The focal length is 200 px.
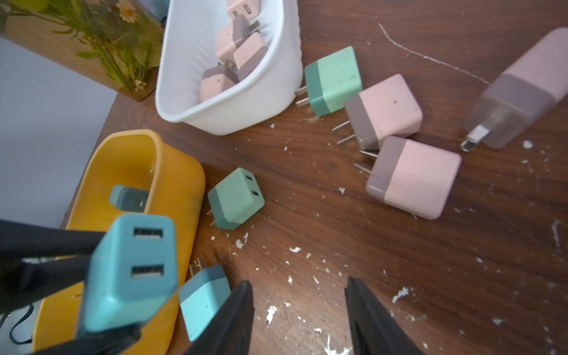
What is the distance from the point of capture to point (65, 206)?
17.55 inches

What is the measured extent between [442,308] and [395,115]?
0.125 metres

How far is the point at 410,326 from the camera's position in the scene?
0.133 meters

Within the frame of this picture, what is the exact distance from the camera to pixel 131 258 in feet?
0.291

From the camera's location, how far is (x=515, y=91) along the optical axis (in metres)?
0.107

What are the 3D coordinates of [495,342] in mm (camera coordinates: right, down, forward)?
(117, 88, 114)

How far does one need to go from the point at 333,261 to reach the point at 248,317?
9.2cm

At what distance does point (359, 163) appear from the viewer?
177mm

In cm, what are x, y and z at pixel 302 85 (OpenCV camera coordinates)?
(1.1, -9.7, 22.3)

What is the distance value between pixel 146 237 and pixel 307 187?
0.131 metres

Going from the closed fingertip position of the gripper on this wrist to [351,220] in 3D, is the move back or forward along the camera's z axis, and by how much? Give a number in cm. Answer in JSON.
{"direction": "forward", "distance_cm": 7.2}

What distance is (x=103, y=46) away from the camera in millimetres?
317

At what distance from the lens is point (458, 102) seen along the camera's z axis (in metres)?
0.155

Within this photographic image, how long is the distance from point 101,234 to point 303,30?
27.9 cm

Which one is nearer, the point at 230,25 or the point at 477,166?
the point at 477,166

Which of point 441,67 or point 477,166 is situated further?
point 441,67

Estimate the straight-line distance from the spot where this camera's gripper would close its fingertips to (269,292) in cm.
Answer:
10.1

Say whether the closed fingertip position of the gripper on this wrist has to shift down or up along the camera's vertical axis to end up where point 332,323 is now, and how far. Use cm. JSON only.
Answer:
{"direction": "down", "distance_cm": 5.4}

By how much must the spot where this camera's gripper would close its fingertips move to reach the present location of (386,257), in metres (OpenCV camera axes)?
(0.070, 0.005, 0.054)

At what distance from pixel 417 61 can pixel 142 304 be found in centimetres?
25.0

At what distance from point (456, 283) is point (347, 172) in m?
0.103

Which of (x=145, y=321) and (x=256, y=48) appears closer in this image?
(x=145, y=321)

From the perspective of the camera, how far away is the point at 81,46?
30.1cm

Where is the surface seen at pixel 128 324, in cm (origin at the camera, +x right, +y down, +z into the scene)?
(-7.7, 6.4, 9.3)

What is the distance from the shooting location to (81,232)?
0.366 feet

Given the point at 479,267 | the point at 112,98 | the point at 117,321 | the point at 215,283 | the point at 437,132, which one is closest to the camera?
the point at 117,321

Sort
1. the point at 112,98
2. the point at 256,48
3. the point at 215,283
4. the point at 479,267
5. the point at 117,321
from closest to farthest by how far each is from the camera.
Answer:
the point at 117,321, the point at 479,267, the point at 215,283, the point at 256,48, the point at 112,98
